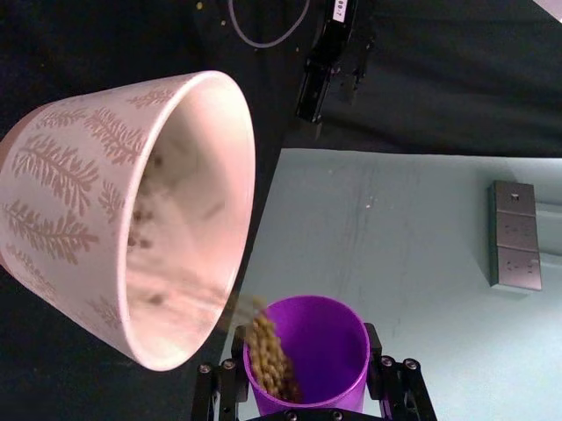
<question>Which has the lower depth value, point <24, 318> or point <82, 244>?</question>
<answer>point <82, 244></answer>
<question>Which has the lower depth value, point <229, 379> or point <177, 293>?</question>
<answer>point <229, 379></answer>
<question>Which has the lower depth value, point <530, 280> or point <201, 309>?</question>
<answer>point <201, 309></answer>
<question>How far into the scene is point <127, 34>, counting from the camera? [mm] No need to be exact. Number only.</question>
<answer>201</answer>
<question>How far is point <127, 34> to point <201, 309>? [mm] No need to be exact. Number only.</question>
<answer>165</answer>
